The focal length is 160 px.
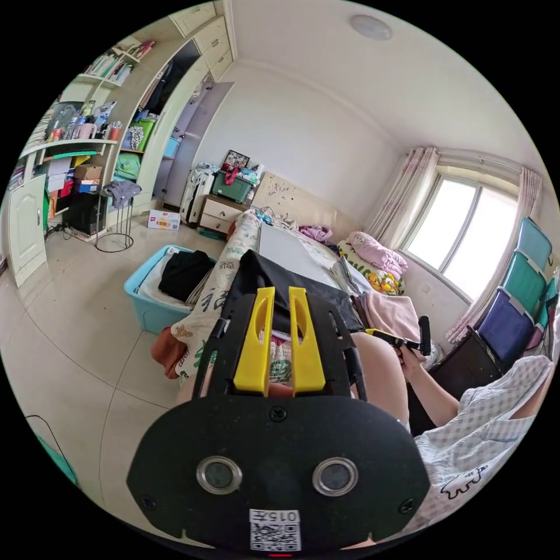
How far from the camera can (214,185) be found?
1814 millimetres

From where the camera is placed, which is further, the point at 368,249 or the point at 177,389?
the point at 368,249

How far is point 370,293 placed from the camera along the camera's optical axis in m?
0.83

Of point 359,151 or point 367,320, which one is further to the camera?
point 359,151

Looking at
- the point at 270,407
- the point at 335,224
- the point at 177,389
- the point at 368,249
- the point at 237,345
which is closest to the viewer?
the point at 270,407

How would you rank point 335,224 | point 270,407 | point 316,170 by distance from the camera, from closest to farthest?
point 270,407
point 316,170
point 335,224

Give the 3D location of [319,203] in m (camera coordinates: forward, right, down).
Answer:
(2.428, 0.609, -1.319)

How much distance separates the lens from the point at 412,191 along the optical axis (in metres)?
1.73

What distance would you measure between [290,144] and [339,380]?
9.215 ft

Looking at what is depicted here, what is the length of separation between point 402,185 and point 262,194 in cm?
226.0

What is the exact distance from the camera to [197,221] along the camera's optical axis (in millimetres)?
1886

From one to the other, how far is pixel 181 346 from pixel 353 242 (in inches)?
85.21

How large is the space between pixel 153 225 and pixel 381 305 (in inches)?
89.35

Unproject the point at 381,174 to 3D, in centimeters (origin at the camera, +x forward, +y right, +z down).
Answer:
(223.2, 179.8, -199.7)

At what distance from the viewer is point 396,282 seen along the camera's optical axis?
1.64m

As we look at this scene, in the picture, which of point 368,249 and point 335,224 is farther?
point 335,224

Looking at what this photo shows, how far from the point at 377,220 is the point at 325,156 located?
52.72 inches

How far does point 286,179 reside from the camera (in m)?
2.19

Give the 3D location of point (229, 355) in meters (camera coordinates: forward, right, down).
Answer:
(0.071, -0.025, 0.033)

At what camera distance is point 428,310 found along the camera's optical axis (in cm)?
140.7

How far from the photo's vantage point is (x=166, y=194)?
1973 mm

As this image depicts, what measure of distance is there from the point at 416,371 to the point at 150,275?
1221 mm

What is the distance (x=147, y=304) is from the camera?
0.56 metres
